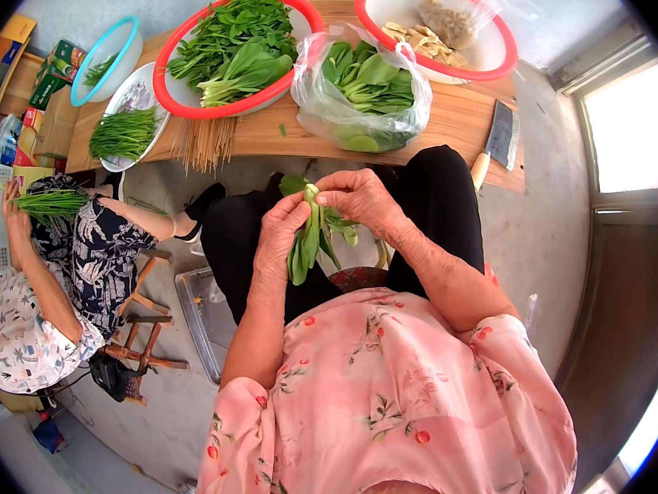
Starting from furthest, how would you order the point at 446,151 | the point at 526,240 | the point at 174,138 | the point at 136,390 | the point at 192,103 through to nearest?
1. the point at 526,240
2. the point at 136,390
3. the point at 174,138
4. the point at 192,103
5. the point at 446,151

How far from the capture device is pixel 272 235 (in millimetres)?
329

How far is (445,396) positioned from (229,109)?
491mm

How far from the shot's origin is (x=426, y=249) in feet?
0.955

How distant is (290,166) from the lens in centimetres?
75.1

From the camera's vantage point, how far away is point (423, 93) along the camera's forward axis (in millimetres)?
296

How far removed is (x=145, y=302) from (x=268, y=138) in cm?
81.3

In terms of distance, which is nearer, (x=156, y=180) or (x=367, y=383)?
(x=367, y=383)

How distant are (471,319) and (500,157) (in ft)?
1.238

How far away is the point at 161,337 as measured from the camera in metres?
0.846

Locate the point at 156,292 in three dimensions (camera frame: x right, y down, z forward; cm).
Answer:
(-70.2, 18.8, 84.9)

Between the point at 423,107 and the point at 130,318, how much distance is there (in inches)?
50.28

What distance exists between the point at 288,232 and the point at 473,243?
26.1 cm

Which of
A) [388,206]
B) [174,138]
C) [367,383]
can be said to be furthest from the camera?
[174,138]

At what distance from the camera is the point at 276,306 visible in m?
0.339

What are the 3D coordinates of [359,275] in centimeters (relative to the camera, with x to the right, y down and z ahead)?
(6.0, 5.6, 50.3)

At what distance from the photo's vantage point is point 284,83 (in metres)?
0.359

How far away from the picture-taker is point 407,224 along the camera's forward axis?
0.292 metres

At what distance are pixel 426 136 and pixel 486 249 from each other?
53.0 centimetres

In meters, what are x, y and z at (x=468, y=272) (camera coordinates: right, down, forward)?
(0.174, 0.032, 0.280)

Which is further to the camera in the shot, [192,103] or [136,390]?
[136,390]

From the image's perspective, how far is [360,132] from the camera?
0.385 meters

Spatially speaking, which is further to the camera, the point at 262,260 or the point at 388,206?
the point at 262,260
